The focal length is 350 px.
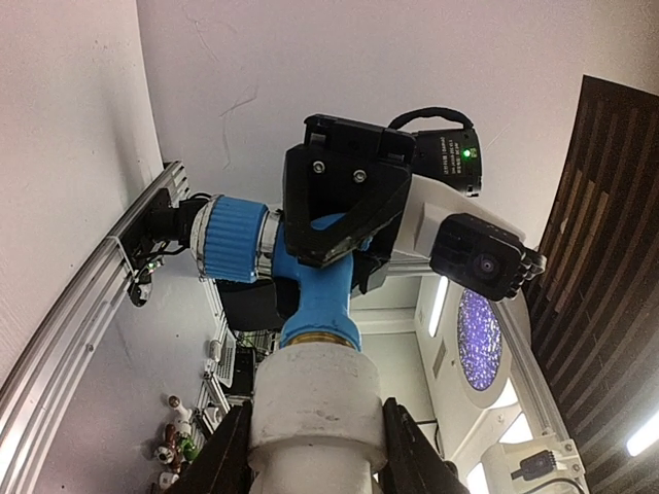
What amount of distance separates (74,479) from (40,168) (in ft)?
1.358

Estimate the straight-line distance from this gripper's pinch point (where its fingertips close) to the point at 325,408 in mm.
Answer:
24

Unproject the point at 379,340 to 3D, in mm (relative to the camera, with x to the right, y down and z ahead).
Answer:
(1080, 1836, 6249)

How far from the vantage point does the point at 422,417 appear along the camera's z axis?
5039mm

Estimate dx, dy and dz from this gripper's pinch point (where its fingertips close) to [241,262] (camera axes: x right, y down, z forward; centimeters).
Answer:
(-3.2, -4.3, 4.4)

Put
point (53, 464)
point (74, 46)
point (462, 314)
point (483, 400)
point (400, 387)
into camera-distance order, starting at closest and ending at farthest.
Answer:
point (53, 464), point (74, 46), point (483, 400), point (462, 314), point (400, 387)

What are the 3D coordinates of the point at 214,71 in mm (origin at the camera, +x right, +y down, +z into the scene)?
(-213, -340, 626)

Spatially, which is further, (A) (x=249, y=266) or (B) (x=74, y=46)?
(B) (x=74, y=46)

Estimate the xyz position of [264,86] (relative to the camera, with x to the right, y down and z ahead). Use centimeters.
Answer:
(-11.4, -30.7, 64.9)

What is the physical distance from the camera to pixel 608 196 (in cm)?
160.9

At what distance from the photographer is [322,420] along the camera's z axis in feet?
0.232

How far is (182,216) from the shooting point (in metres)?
0.574

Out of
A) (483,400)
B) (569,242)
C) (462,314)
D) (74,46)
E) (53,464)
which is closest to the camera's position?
(53,464)

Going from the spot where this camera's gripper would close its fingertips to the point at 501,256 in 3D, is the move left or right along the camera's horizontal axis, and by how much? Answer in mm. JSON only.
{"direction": "right", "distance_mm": 94}

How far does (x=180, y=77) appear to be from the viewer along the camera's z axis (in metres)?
0.628

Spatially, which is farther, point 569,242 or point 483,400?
point 483,400

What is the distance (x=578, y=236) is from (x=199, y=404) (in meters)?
2.395

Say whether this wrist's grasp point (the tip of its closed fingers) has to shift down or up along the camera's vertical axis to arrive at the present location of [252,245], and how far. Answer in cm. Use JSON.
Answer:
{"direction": "up", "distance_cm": 5.0}

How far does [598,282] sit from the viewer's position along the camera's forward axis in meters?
1.708

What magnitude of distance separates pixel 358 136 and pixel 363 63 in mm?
530

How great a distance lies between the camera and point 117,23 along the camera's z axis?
46.2 centimetres

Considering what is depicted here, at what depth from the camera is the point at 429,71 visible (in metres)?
0.624

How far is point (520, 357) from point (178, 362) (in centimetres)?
73.9

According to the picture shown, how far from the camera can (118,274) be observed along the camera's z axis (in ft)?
1.673

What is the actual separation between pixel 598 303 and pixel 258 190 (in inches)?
85.05

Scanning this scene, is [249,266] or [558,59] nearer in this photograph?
[249,266]

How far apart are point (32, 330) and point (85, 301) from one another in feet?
0.355
